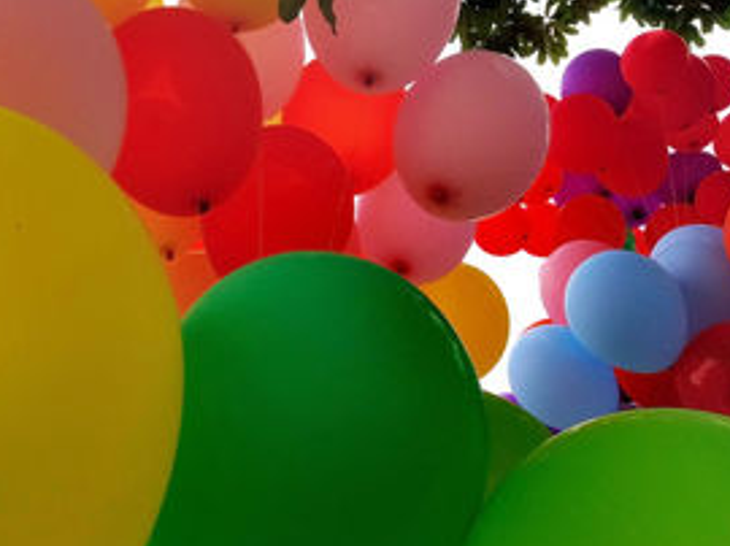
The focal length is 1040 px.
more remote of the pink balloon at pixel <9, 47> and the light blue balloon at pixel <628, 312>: the light blue balloon
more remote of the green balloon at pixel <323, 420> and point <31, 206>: the green balloon at pixel <323, 420>
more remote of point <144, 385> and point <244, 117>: point <244, 117>
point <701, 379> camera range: 74.7 in
